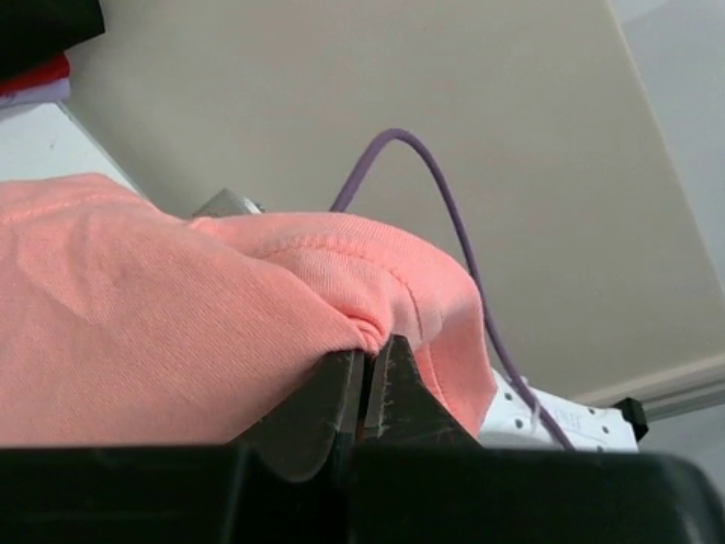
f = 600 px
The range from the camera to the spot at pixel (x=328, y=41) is 63 cm.
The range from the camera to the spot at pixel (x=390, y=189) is 72 cm.
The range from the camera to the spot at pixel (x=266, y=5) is 63 cm.
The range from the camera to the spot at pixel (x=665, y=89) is 82 cm.
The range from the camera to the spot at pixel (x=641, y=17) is 104 cm.
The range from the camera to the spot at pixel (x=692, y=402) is 82 cm.
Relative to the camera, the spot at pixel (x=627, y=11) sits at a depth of 106 cm.
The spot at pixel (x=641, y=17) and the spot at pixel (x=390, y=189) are 67 cm apart.
